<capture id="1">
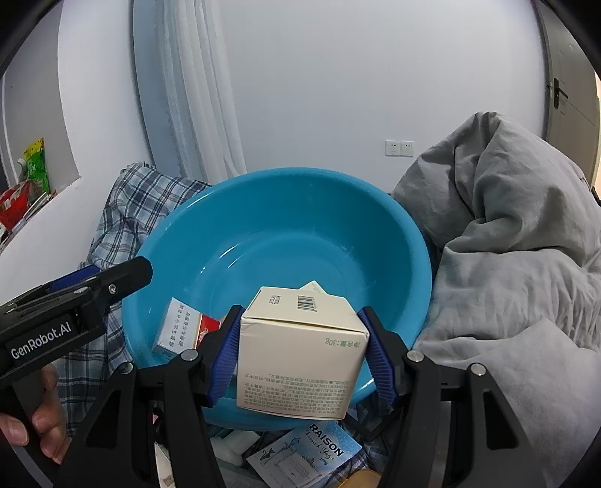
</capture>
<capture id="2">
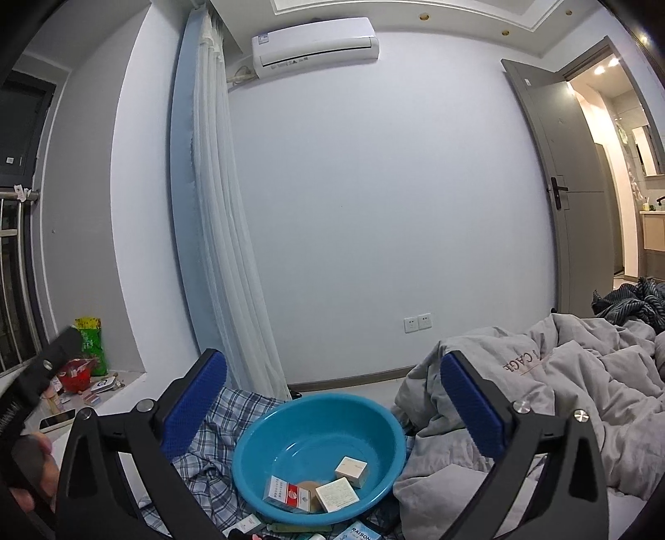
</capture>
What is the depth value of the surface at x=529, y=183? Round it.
127 centimetres
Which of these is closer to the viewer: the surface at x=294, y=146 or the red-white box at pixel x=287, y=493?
the red-white box at pixel x=287, y=493
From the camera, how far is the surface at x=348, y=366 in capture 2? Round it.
153 centimetres
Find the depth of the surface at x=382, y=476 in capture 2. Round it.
38 centimetres
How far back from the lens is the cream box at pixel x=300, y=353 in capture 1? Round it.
9 centimetres
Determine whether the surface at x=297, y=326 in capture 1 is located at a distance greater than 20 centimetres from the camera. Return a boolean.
false
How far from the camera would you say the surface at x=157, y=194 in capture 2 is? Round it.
80 centimetres
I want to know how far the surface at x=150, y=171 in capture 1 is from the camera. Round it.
42 centimetres
